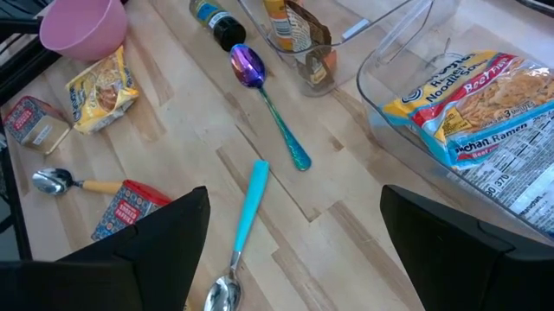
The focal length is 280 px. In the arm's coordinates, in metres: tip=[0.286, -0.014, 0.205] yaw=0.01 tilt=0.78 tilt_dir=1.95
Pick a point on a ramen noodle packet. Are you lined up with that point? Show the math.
Ramen noodle packet: pixel (483, 99)
Where the gripper would land if lowered straight down: (355, 237)
Offset right in the image ≈ 0.125 m
Offset up in the image ≈ 0.109 m
Image right, in the arm's axes = (cos(yaw), sin(yaw)) = (cos(0.01), sin(0.01)) = (1.000, 0.010)
Image up, in the arm's axes = (-sin(yaw), cos(yaw)) = (-0.010, 1.000)
Move = offset right × image right + offset up × image up = 0.125 × (1.000, 0.010) + 0.109 × (-0.010, 1.000) = (0.124, 0.110) m
New position = tip + move = (0.286, -0.014) + (0.124, 0.110) = (0.410, 0.096) m
Distance to move = √(0.124² + 0.110²) = 0.166 m
Lined up (within 0.02 m)? 0.166 ≥ 0.02, so no
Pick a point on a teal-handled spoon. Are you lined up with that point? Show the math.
Teal-handled spoon: pixel (248, 67)
Where the gripper would land if lowered straight down: (355, 237)
Offset right in the image ≈ -0.116 m
Offset up in the image ≈ 0.222 m
Image right, in the arm's axes = (cos(yaw), sin(yaw)) = (cos(0.01), sin(0.01)) = (1.000, 0.010)
Image up, in the arm's axes = (-sin(yaw), cos(yaw)) = (-0.010, 1.000)
Move = offset right × image right + offset up × image up = -0.116 × (1.000, 0.010) + 0.222 × (-0.010, 1.000) = (-0.118, 0.221) m
New position = tip + move = (0.286, -0.014) + (-0.118, 0.221) = (0.168, 0.207) m
Distance to move = √((-0.118)² + 0.221²) = 0.251 m
Lined up (within 0.02 m)? 0.251 ≥ 0.02, so no
